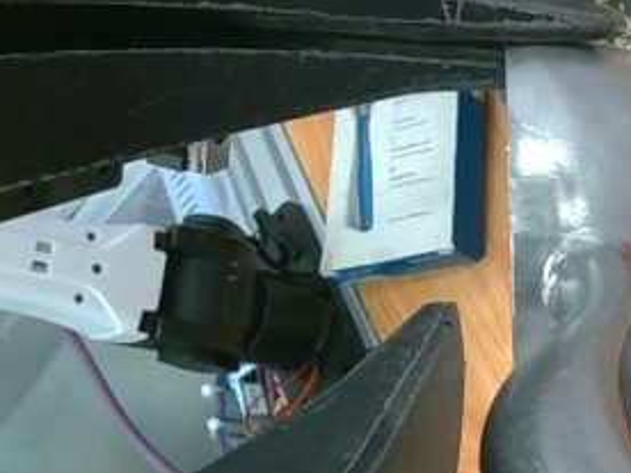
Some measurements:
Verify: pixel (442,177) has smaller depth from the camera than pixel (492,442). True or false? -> false
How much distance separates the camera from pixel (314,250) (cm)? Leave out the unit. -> 72.4
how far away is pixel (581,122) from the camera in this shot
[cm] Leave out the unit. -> 16.9
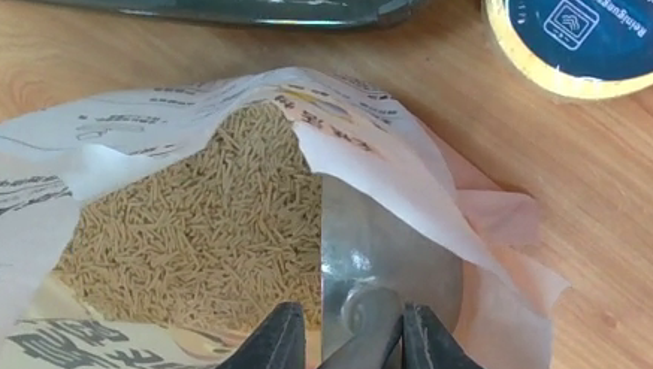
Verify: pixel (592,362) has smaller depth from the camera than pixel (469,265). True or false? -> false
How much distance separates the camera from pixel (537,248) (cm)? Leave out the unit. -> 32.8
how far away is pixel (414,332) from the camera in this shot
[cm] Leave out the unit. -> 11.9
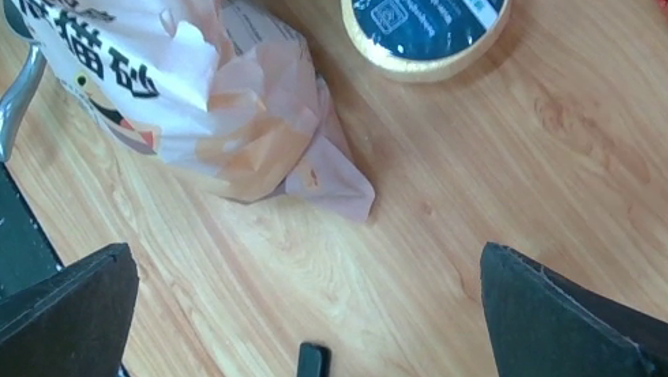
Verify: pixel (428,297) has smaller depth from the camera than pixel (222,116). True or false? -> false
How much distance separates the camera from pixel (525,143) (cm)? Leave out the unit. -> 38.1
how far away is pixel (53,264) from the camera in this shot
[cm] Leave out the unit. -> 46.9
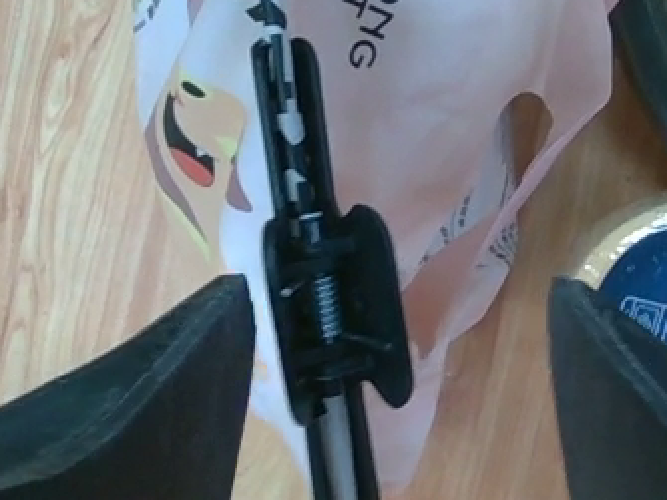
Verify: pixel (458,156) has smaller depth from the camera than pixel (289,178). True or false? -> false
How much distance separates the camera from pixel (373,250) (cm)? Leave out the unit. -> 16.0
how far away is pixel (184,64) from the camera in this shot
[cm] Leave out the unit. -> 22.2
